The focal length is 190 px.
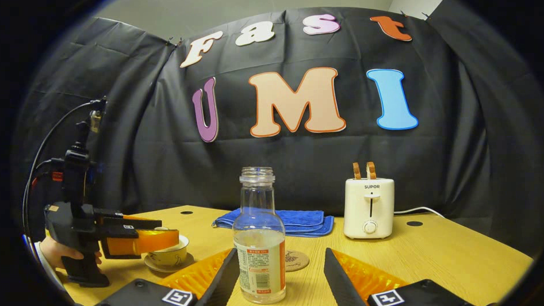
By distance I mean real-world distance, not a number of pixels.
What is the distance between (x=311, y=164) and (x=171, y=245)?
0.538m

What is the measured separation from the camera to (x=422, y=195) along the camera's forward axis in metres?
0.488

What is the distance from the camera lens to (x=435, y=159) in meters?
0.478

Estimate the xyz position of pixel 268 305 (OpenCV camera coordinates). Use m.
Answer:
(-0.010, 0.216, 0.157)

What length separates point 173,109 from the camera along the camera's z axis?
92.8 cm

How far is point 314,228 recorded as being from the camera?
1.474ft

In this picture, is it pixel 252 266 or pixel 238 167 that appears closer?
pixel 252 266

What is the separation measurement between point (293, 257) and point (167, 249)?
0.234m

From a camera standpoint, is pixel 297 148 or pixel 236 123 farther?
pixel 236 123

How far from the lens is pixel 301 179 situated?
2.173 ft

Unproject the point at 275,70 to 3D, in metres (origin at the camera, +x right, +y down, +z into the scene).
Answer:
(0.010, -0.418, 0.746)

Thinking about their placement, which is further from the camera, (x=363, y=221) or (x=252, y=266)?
(x=363, y=221)

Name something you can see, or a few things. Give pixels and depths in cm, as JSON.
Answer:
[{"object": "teacup", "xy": [168, 255], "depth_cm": 21.6}]

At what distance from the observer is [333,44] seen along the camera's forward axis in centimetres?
66.5

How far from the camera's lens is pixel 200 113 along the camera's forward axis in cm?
86.2

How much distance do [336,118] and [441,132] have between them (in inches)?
17.04

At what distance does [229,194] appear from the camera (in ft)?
2.556

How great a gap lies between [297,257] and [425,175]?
1.840 ft
